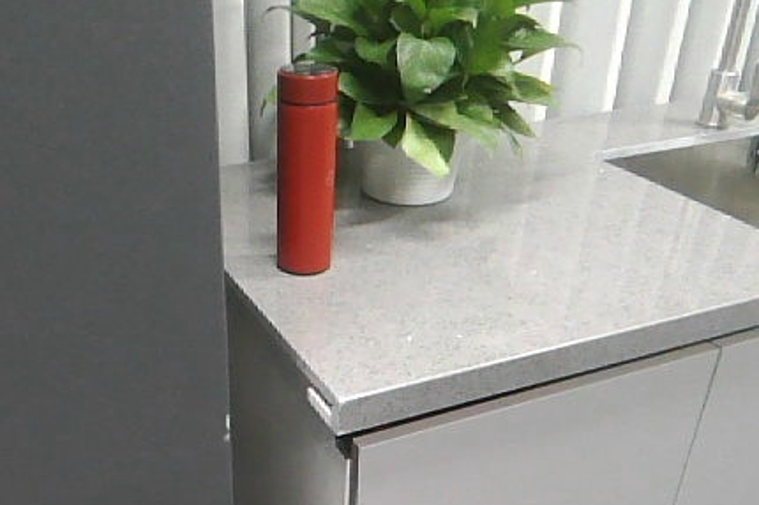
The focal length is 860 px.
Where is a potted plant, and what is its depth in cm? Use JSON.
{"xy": [415, 67], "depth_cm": 96.3}
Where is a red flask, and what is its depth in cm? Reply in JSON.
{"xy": [309, 168], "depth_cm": 92.1}
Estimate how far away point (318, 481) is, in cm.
91.0
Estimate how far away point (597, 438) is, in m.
0.960
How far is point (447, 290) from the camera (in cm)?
95.7
